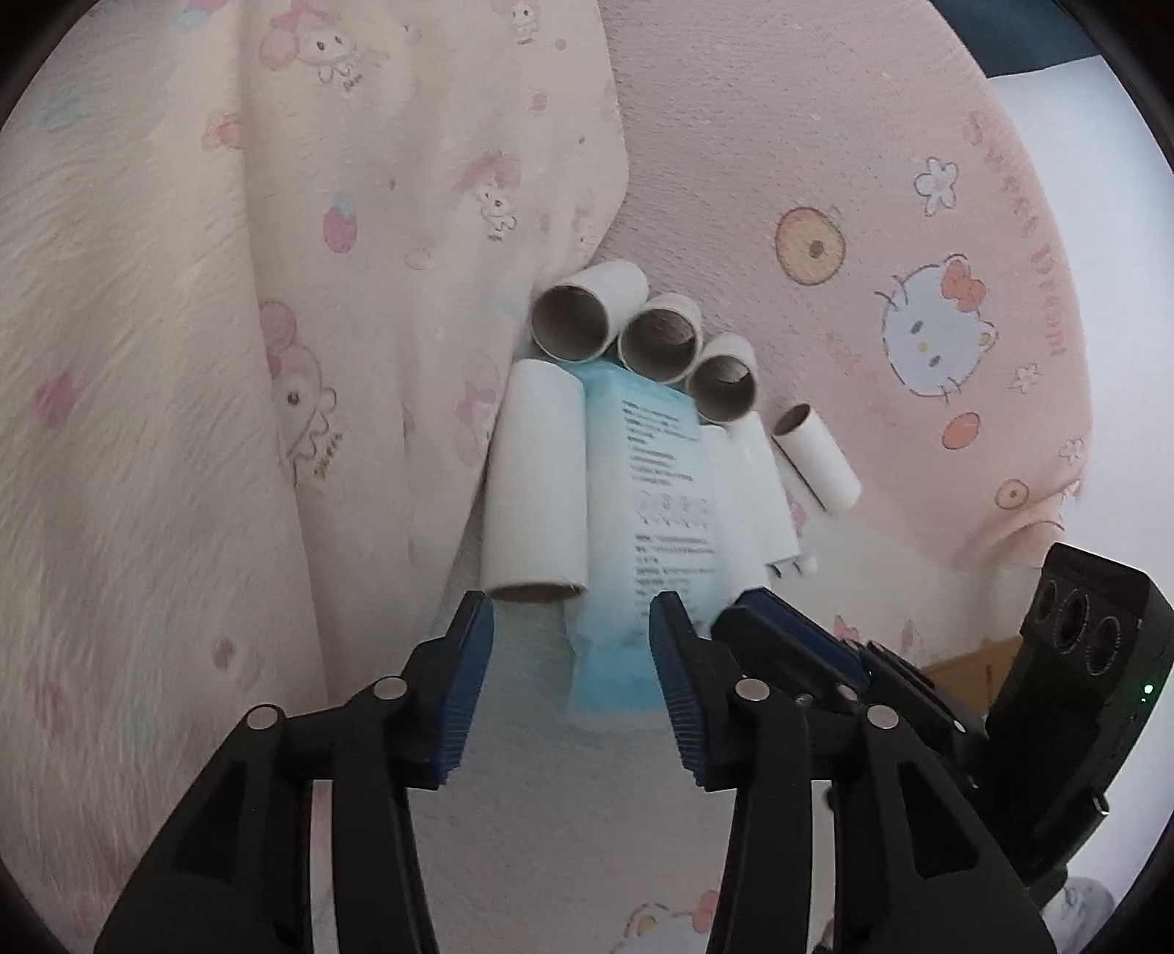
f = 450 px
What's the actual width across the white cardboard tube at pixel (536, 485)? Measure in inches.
1.5

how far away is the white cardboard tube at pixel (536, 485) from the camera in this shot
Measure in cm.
16.8

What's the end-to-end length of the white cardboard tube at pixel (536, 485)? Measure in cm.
10.4

